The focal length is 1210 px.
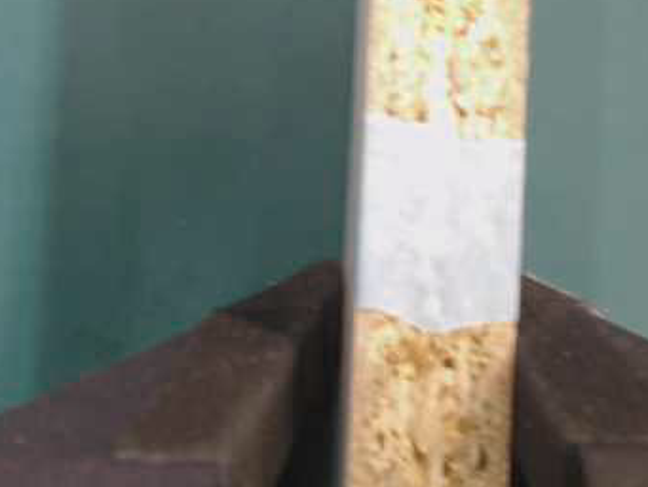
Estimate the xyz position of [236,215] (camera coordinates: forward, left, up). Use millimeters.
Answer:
(160, 12, 4)

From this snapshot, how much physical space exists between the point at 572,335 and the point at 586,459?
0.116 ft

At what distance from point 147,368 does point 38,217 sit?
5.7 cm

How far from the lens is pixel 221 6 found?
0.161 metres

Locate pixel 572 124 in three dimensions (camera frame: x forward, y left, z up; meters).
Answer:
(0.162, -0.033, 0.016)

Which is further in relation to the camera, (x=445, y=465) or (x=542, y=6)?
(x=542, y=6)

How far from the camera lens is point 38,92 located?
0.523 ft

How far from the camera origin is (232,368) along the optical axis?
107 mm

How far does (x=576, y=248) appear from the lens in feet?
0.530

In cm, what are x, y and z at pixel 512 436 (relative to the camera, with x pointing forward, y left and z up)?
(12.3, -1.9, -2.0)

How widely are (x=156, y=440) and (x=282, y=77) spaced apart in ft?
0.262

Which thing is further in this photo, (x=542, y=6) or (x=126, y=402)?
(x=542, y=6)

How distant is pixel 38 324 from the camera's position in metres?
0.158

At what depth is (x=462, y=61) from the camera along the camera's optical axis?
12.9 cm

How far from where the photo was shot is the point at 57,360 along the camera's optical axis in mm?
158

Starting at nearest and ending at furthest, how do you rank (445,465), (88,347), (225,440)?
(225,440), (445,465), (88,347)

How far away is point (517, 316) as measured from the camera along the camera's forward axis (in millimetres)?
132

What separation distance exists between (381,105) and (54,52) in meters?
0.061

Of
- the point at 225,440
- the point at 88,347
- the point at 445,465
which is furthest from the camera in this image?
the point at 88,347

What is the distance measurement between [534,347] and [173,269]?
5.7 centimetres

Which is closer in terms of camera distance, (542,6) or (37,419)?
(37,419)

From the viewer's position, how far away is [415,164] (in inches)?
4.38

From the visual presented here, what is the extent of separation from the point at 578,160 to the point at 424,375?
0.058m
